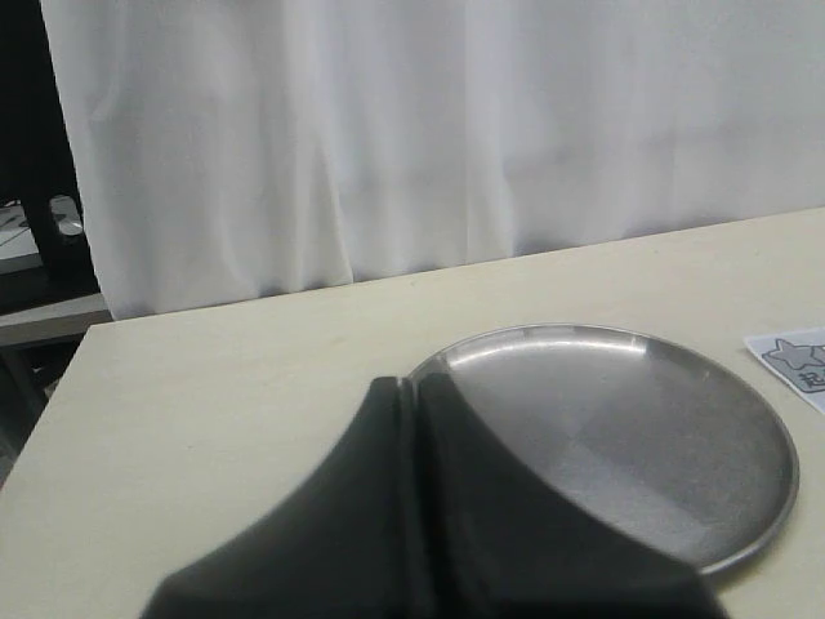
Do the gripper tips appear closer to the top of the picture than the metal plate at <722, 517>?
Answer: Yes.
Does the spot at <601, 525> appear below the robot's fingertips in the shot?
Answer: Yes.
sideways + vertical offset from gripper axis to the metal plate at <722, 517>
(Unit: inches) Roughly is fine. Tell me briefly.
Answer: About 7 inches to the right and 7 inches down.
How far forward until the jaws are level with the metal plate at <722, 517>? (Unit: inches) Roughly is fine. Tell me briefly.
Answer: 7 inches ahead.
